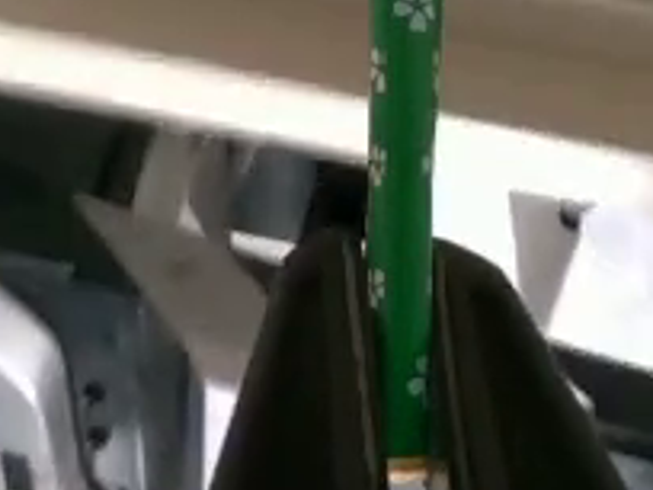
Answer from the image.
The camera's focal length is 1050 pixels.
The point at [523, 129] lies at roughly 24.6 centimetres from the camera.
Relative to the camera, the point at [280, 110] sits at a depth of 24.6 centimetres.
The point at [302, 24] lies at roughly 25.5 centimetres from the camera.
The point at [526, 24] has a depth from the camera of 26.1 centimetres.
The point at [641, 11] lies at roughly 25.6 centimetres from the camera.
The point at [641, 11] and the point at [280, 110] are 9.1 centimetres apart.
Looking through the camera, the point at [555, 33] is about 26.2 centimetres away.
